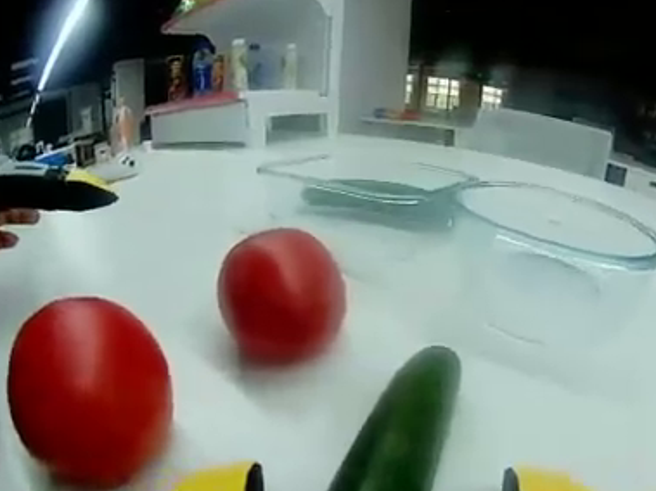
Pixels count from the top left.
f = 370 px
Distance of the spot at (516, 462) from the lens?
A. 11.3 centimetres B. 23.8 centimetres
A
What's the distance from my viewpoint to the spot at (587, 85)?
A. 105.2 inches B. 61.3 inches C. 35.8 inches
A
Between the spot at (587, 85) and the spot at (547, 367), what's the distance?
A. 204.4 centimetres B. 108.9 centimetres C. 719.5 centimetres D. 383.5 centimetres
D
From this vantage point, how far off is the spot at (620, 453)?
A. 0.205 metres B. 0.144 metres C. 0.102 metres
C
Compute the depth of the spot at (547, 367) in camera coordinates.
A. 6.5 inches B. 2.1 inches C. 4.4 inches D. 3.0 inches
A
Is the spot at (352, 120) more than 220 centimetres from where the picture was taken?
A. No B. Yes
B
